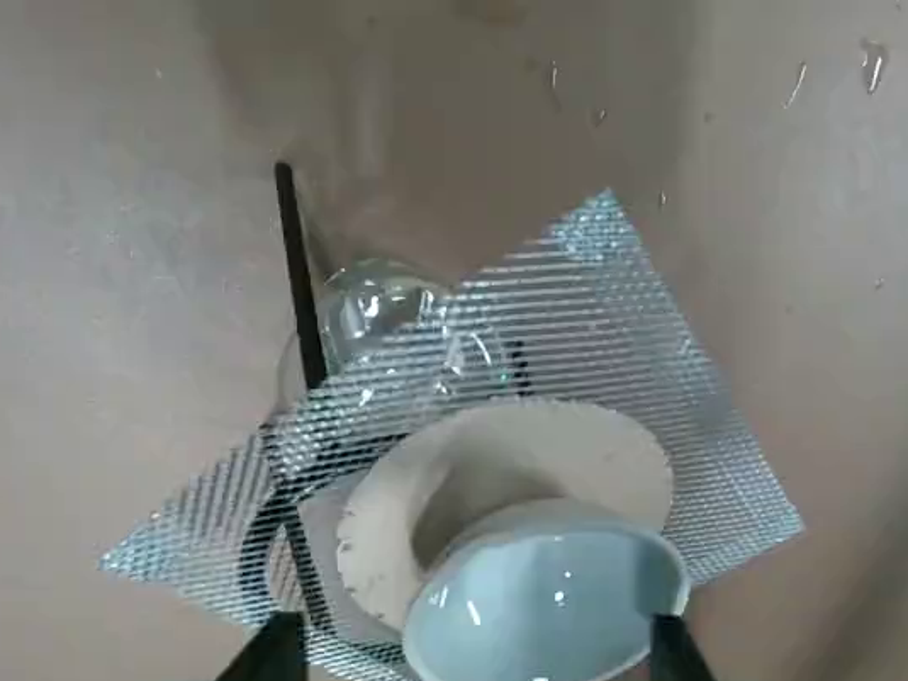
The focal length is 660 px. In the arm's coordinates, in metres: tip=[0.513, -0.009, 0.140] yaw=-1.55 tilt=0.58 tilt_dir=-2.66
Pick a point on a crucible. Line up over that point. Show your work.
Crucible: at (540, 612)
Where the gripper would land: (482, 630)
Gap right in the image: about 0.012 m
Gap up in the image: about 0.011 m
Image right, in the arm's axes = (cos(yaw), sin(yaw)) = (cos(-1.55), sin(-1.55)) = (0.021, -1.000)
Image up, in the arm's axes = (-sin(yaw), cos(yaw)) = (1.000, 0.021)
Move = gap right * image right + gap up * image up = 0.012 * (0.021, -1.000) + 0.011 * (1.000, 0.021) = (0.011, -0.012) m
New position = tip + move = (0.513, -0.009) + (0.011, -0.012) = (0.524, -0.021) m
Length of the move = sqrt(0.011^2 + (-0.012)^2) = 0.016 m
Lined up already (within 0.02 m)? 0.016 < 0.02, so yes
